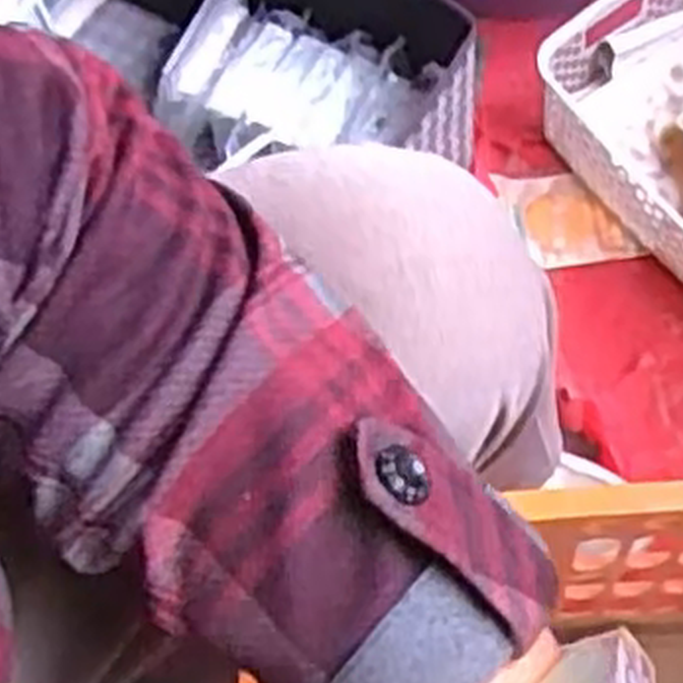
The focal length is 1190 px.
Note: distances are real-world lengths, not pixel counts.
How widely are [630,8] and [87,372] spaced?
72.4 cm

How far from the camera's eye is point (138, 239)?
0.33 m

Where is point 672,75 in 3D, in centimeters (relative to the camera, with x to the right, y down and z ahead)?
(26.7, -21.5, 93.1)

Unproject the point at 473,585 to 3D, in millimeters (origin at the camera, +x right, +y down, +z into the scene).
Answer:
(33, 61, 300)

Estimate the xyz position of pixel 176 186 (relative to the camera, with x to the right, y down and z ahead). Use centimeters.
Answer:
(-4.6, -4.4, 34.2)

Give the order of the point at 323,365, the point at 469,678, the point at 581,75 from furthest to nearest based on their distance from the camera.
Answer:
the point at 581,75
the point at 323,365
the point at 469,678

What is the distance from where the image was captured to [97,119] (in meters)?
0.33

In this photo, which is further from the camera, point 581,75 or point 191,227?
point 581,75

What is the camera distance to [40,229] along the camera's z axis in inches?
12.33

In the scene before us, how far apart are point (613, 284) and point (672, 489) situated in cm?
38.0

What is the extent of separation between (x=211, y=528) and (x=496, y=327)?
5.09 inches

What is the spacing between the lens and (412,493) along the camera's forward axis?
12.27 inches

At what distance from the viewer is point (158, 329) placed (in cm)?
32.4

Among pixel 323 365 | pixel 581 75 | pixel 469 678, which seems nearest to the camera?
pixel 469 678

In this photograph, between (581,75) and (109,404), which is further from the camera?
(581,75)

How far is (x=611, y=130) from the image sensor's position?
941mm

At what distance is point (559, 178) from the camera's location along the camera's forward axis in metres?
0.94

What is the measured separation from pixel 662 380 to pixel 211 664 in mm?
370

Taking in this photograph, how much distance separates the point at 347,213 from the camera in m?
0.39

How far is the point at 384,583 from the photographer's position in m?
0.31

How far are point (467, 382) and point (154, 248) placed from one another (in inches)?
4.93

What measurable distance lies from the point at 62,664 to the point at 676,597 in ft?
1.20
